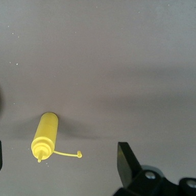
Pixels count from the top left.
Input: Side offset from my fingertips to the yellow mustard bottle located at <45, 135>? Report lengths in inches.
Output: Probably 1.8 inches left.
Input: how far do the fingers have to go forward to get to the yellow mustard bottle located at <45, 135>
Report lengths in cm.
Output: The yellow mustard bottle located at <45, 135>: 22.2 centimetres.
